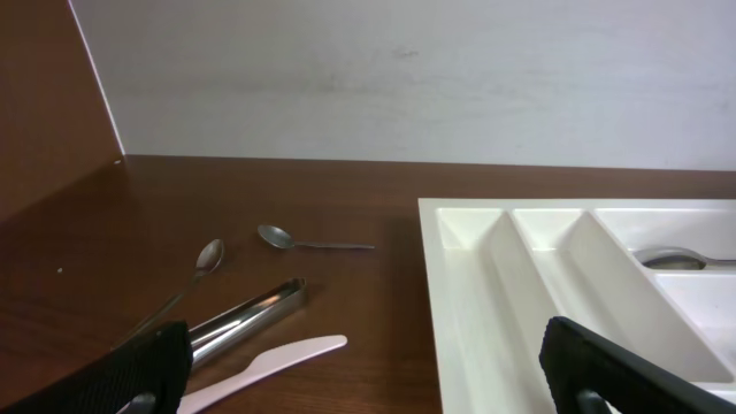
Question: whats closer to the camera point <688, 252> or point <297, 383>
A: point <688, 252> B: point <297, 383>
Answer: B: point <297, 383>

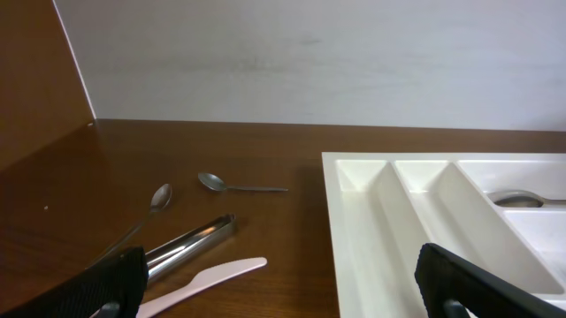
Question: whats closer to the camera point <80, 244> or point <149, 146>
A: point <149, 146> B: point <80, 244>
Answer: B: point <80, 244>

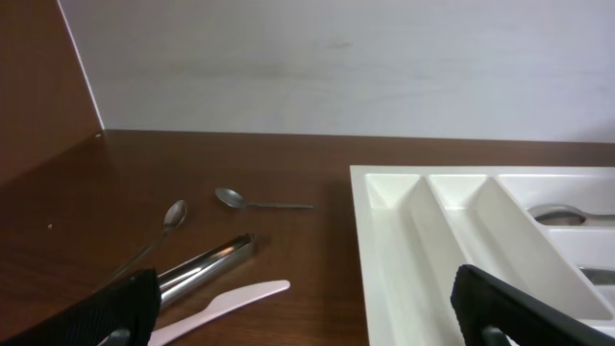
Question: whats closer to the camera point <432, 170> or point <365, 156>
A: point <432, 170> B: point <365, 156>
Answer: A: point <432, 170>

